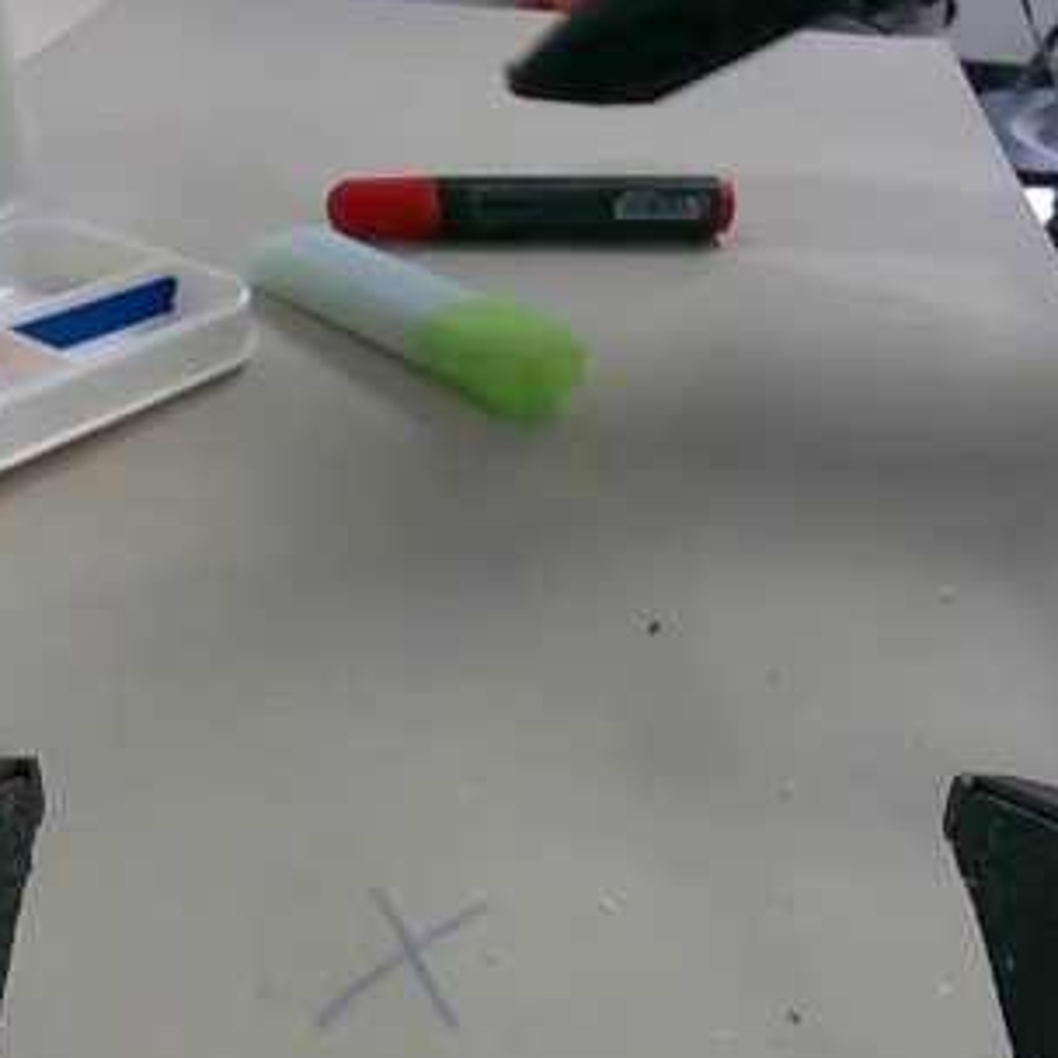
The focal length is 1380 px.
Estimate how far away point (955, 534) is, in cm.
29.5
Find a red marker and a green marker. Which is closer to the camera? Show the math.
Red marker: at (530, 210), depth ~ 42.8 cm
Green marker: at (426, 318), depth ~ 34.2 cm
Compare the depths: 34.2 < 42.8
Closer to the camera: green marker
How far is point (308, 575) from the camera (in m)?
0.271
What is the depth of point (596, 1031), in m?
0.187
